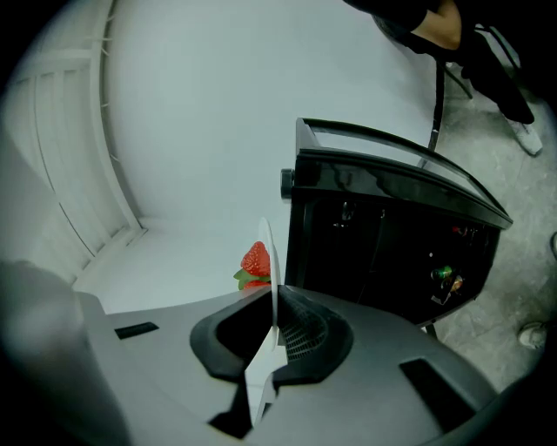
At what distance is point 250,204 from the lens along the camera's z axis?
0.928 meters

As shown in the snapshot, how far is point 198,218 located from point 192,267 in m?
0.408

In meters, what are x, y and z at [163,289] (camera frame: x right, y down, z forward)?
(-0.814, 0.490, 0.713)

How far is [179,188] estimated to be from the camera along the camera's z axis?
2.859 feet

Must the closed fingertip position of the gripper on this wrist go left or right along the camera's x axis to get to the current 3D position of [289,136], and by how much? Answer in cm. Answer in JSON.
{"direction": "right", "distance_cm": 7.8}

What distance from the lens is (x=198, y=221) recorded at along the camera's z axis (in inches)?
41.04

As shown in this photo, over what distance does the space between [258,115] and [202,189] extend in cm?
61.9

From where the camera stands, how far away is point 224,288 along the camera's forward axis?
0.755 m

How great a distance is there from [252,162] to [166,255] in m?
1.050

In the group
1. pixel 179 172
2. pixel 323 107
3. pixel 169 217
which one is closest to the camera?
pixel 323 107

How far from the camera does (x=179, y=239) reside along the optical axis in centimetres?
106.0

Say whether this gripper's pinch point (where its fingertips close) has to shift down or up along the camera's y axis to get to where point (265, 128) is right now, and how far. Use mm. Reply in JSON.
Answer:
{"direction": "up", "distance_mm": 561}

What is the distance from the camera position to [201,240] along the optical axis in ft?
3.433

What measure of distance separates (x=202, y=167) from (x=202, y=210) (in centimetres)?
35.1

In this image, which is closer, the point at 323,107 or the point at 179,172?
the point at 323,107

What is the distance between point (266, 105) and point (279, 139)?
19.7 centimetres

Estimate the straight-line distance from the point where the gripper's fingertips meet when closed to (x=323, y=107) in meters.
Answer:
0.809

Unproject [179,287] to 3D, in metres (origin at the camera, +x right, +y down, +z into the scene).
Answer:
(-0.672, 0.455, 0.742)

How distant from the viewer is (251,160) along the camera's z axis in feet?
2.465

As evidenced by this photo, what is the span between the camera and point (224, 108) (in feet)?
1.846

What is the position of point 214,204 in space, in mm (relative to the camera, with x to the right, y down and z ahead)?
(-469, -130, 943)

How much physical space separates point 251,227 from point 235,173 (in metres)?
0.432

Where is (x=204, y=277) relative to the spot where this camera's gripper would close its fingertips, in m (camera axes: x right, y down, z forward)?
(-0.492, 0.333, 0.700)

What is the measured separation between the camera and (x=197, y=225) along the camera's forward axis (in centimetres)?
106.4

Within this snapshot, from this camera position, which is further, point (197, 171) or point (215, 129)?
point (197, 171)

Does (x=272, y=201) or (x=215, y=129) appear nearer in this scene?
(x=215, y=129)

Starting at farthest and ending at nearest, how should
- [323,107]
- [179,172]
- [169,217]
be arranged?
[169,217] → [179,172] → [323,107]
